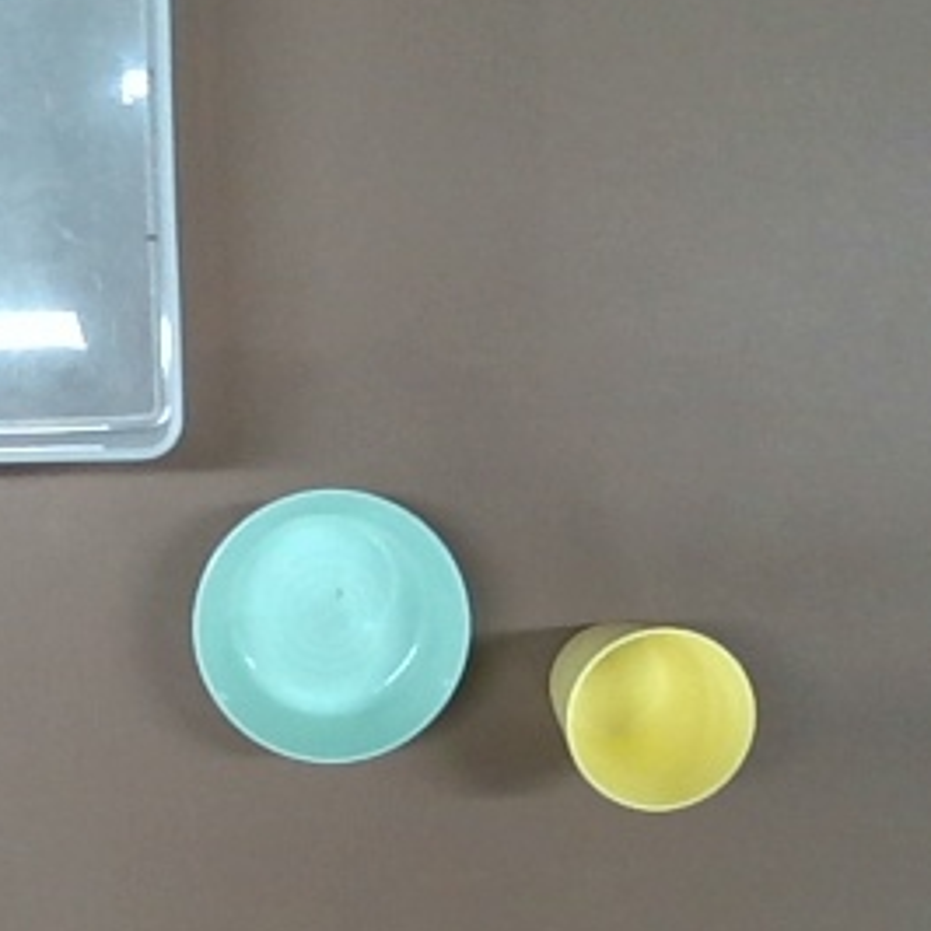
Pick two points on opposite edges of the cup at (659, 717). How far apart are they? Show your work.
Actual size ≈ 7.7 cm
Opposite edges: (659, 628), (659, 810)
Size in the image = 810 - 628 = 182 px
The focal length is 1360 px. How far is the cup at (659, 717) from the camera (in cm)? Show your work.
Depth = focal length · actual size / size in the image = 1360 · 7.7 / 182 = 57.5 cm
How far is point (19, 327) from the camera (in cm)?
61.8
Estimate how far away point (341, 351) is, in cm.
61.9
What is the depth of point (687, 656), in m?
0.580
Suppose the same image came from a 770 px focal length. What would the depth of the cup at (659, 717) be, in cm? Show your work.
Depth = focal length · actual size / size in the image = 770 · 7.7 / 182 = 32.6 cm
